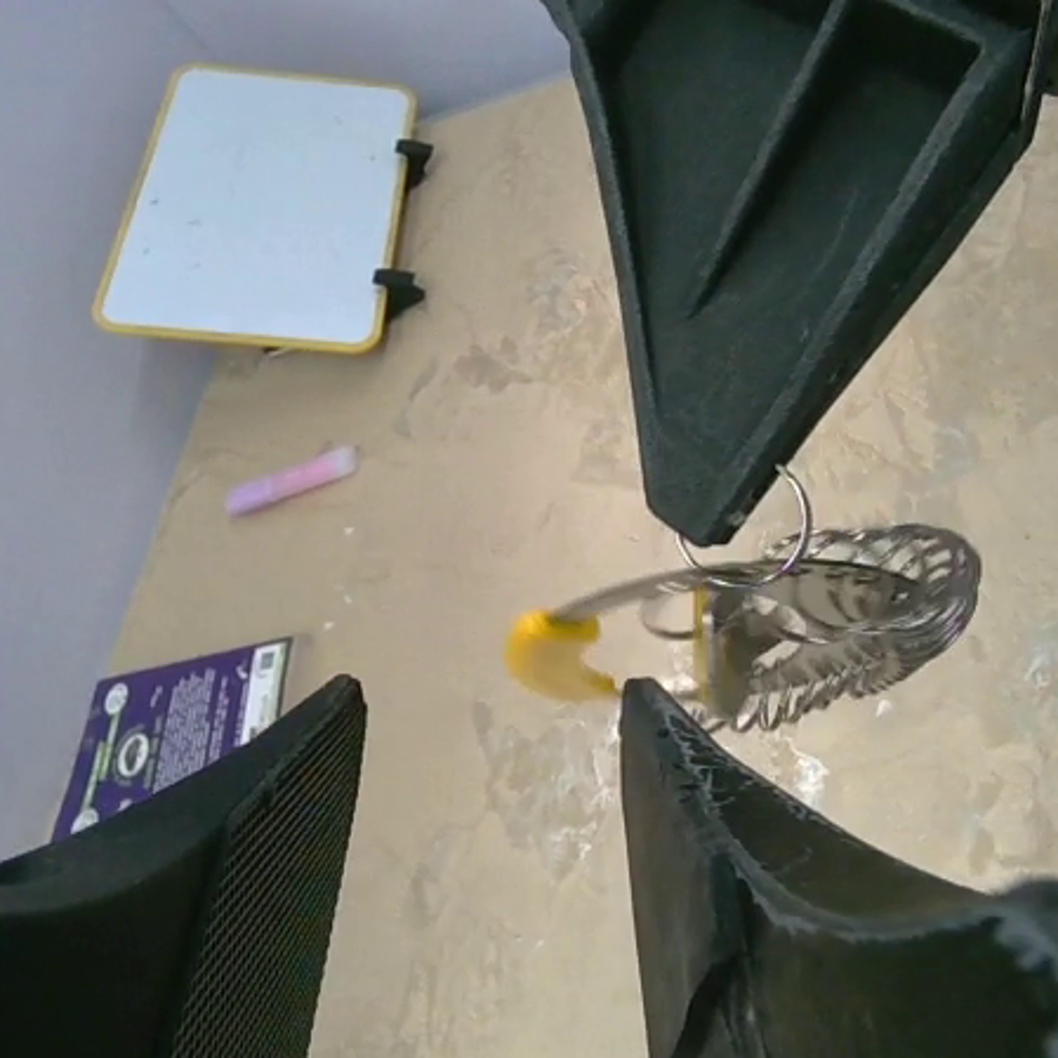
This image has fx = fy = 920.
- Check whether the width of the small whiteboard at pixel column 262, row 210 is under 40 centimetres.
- Yes.
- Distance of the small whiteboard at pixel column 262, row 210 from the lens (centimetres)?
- 72.8 centimetres, roughly.
